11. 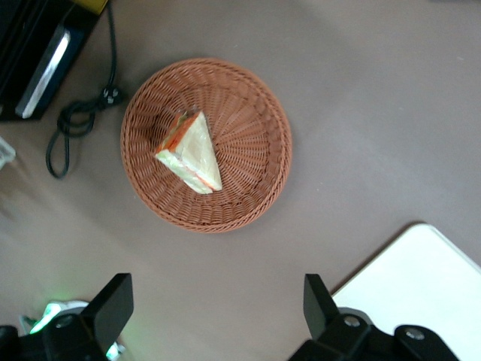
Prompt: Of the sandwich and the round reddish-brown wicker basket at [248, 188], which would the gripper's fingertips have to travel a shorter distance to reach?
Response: The sandwich

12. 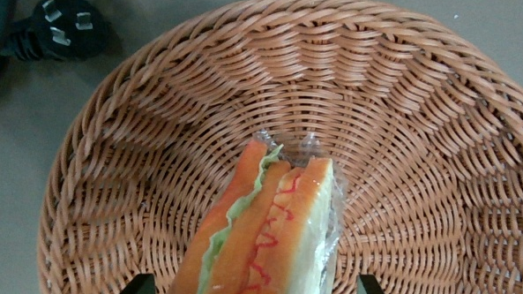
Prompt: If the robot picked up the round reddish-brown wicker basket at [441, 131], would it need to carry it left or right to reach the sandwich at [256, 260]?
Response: Left

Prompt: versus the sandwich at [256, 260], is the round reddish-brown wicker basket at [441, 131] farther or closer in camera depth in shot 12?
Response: Farther

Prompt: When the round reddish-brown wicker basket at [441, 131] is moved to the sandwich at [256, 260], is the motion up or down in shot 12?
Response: Down

